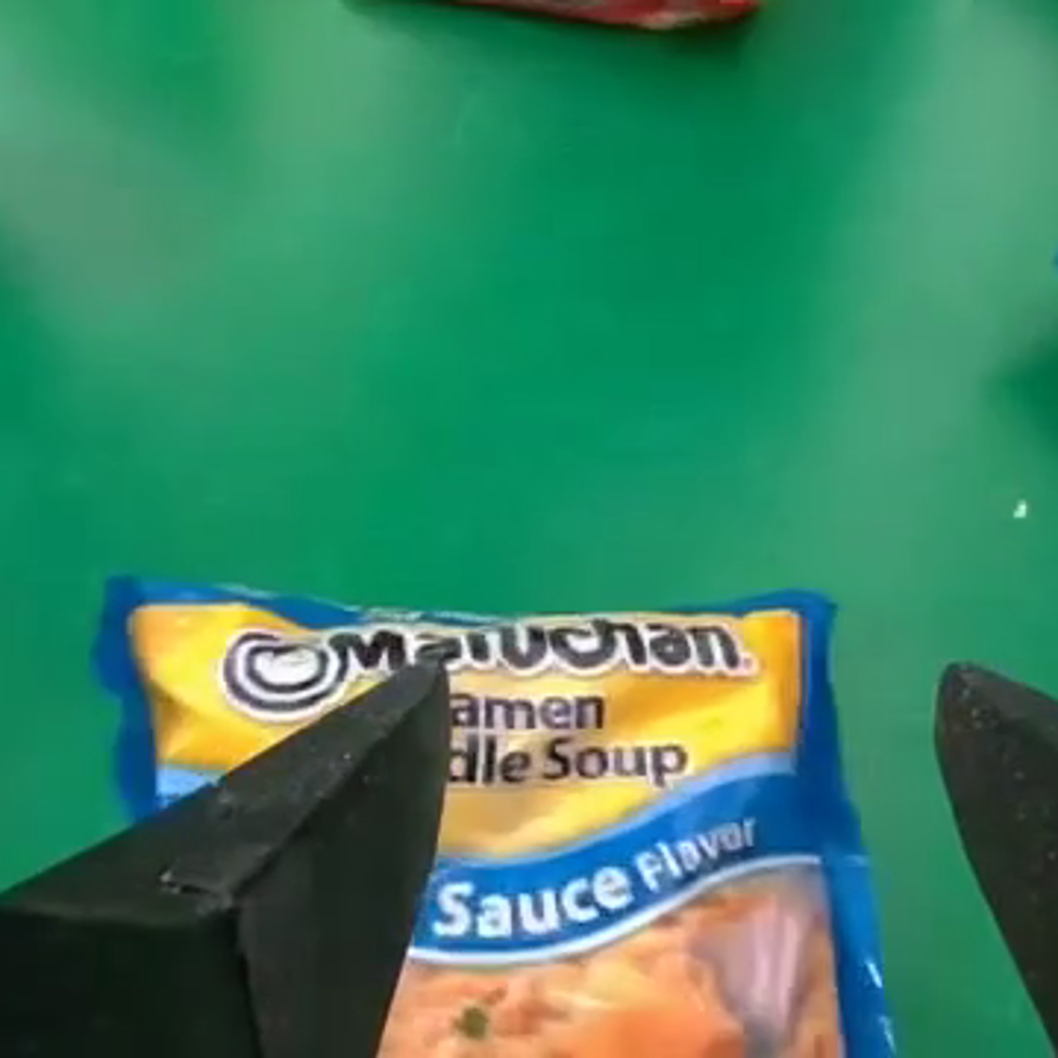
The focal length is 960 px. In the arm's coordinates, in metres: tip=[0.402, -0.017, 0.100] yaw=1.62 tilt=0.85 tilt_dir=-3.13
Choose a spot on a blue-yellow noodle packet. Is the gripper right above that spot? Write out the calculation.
Blue-yellow noodle packet: pixel (650, 912)
Where the gripper would land: (657, 821)
Gap right in the picture ≈ -0.001 m
Gap up in the picture ≈ -0.015 m
Picture right, in the arm's axes = (cos(yaw), sin(yaw)) = (cos(1.62), sin(1.62)) = (-0.049, 0.999)
Picture up, in the arm's axes = (-sin(yaw), cos(yaw)) = (-0.999, -0.049)
Move = gap right * picture right + gap up * picture up = -0.001 * (-0.049, 0.999) + (-0.015) * (-0.999, -0.049) = (0.015, 0.000) m
Target = tip + move = (0.402, -0.017) + (0.015, 0.000) = (0.417, -0.017) m
Distance to move = sqrt(0.015^2 + 0.000^2) = 0.015 m
Lined up (within 0.02 m)? 0.015 < 0.02, so yes
